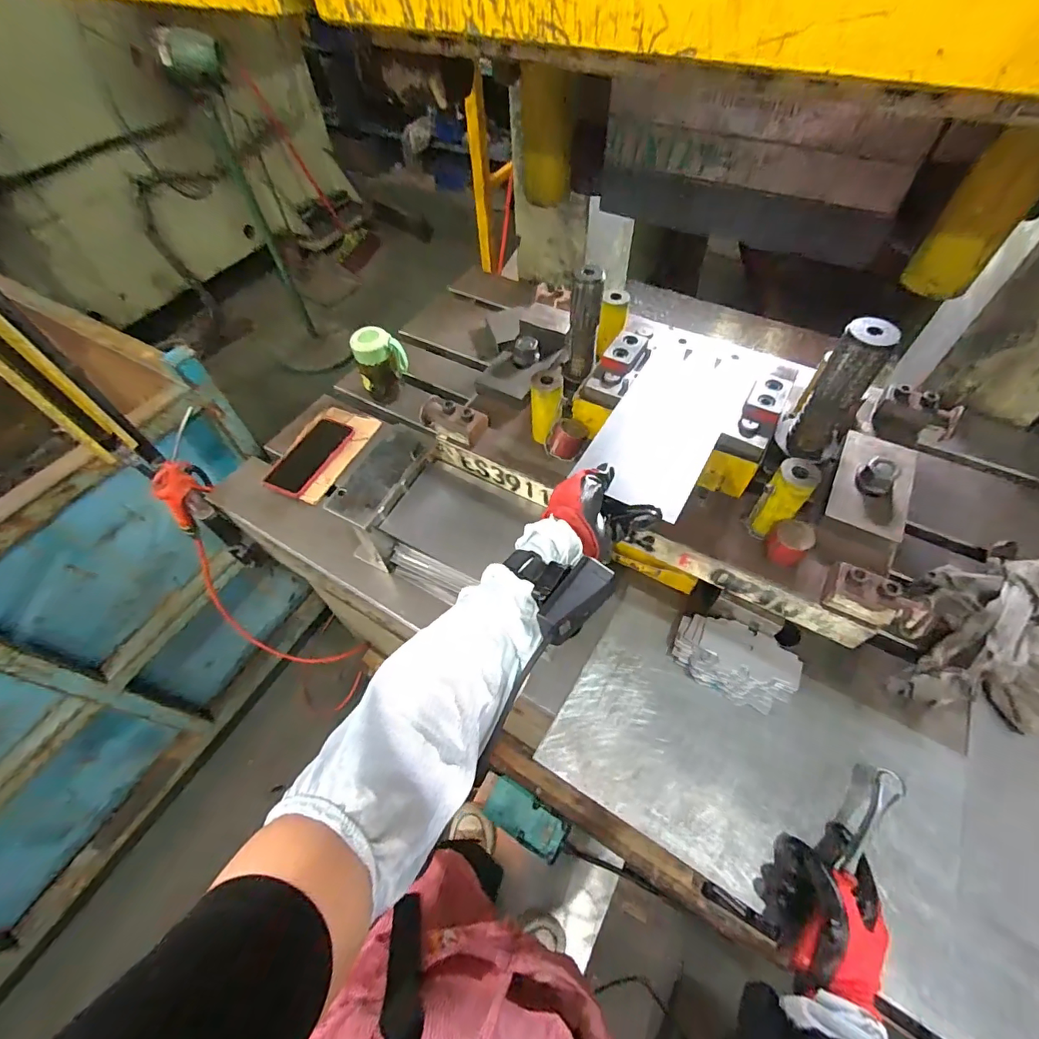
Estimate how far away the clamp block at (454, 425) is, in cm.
65.7
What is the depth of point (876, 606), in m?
0.466
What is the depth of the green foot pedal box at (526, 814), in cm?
115.0
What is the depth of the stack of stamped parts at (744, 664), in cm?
58.6
